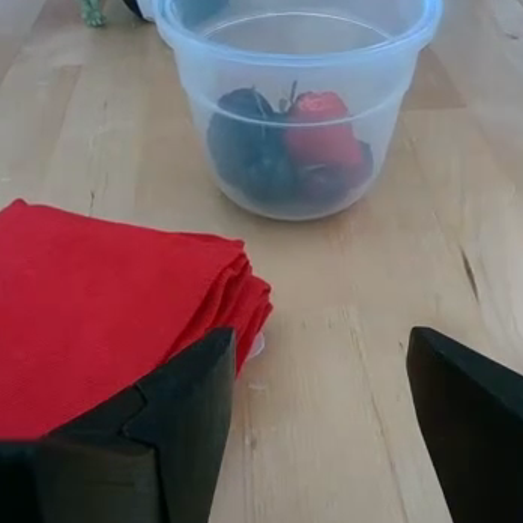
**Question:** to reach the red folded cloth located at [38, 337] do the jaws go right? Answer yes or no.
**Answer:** no

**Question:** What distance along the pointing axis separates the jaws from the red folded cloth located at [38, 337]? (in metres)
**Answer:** 0.033m

